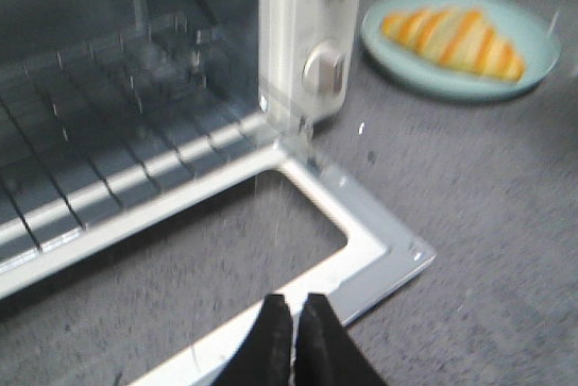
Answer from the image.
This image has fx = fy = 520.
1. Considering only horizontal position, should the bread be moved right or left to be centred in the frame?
left
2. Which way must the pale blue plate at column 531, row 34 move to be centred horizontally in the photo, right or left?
left
